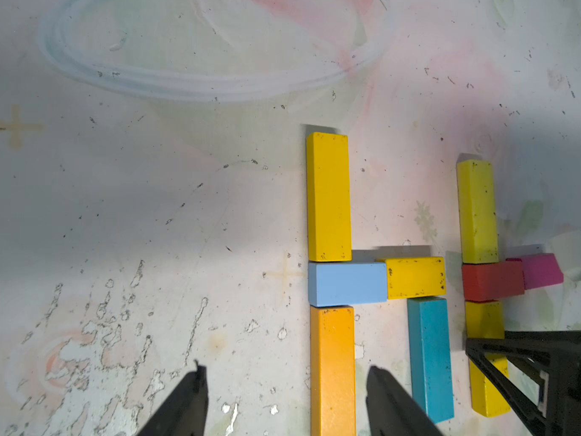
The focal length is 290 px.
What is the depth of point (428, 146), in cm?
26.2
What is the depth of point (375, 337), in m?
0.229
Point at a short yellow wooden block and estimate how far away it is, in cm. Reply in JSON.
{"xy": [415, 276], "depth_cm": 22.8}
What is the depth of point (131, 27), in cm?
19.0
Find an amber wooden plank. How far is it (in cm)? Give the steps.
Position in the image: (332, 376)
Endpoints: (311, 378), (355, 378)
Apparent size = 355 - 311 = 44 px
Actual size ≈ 3.2 cm
Distance from the camera = focal length * actual size / apparent size = 290 * 3.2 / 44 = 21.1 cm
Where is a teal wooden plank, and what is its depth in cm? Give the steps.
Position in the image: (430, 359)
Endpoints: (410, 361), (450, 359)
Apparent size = sqrt((450 - 410)^2 + (361 - 359)^2) = 40 px
Actual size ≈ 3.3 cm
Distance from the camera = focal length * actual size / apparent size = 290 * 3.3 / 40 = 23.9 cm
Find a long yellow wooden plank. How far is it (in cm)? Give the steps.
Position in the image: (327, 196)
Endpoints: (327, 133), (330, 261)
Apparent size = sqrt((330 - 327)^2 + (261 - 133)^2) = 128 px
Actual size ≈ 8.9 cm
Distance from the camera = focal length * actual size / apparent size = 290 * 8.9 / 128 = 20.2 cm
